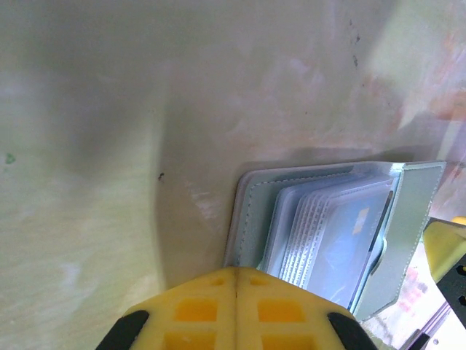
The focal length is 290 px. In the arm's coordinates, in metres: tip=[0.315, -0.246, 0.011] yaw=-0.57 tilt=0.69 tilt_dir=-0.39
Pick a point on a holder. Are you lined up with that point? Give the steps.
Holder: at (251, 211)
Going straight down, the gripper lands at: (236, 264)
Gap right in the image ≈ 0.004 m
Gap up in the image ≈ 0.020 m
Image right, in the arm's axes = (cos(yaw), sin(yaw)) = (cos(-0.57), sin(-0.57)) = (0.842, -0.540)
Image up, in the arm's axes = (-sin(yaw), cos(yaw)) = (0.540, 0.842)
Move = gap right × image right + gap up × image up = 0.004 × (0.842, -0.540) + 0.020 × (0.540, 0.842) = (0.014, 0.015) m
Target = tip + move = (0.315, -0.246) + (0.014, 0.015) = (0.329, -0.231) m
Length of the move = √(0.014² + 0.015²) = 0.021 m
Lined up (within 0.02 m)? 0.021 ≥ 0.02, so no
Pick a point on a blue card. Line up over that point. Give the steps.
Blue card: at (342, 240)
Going straight down, the gripper lands at: (236, 264)
Gap right in the image ≈ 0.040 m
Gap up in the image ≈ 0.000 m
Image right, in the arm's axes = (cos(yaw), sin(yaw)) = (cos(-0.57), sin(-0.57)) = (0.842, -0.540)
Image up, in the arm's axes = (-sin(yaw), cos(yaw)) = (0.540, 0.842)
Move = gap right × image right + gap up × image up = 0.040 × (0.842, -0.540) + 0.000 × (0.540, 0.842) = (0.034, -0.022) m
Target = tip + move = (0.315, -0.246) + (0.034, -0.022) = (0.349, -0.268) m
Length of the move = √(0.034² + (-0.022)²) = 0.040 m
Lined up to begin with (within 0.02 m)? 0.040 ≥ 0.02, so no
